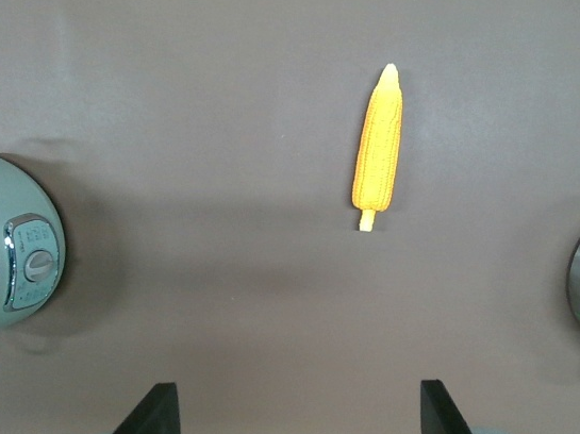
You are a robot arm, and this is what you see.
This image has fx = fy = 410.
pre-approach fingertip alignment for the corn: right 7.6 cm / up 12.6 cm
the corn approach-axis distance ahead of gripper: 35.3 cm
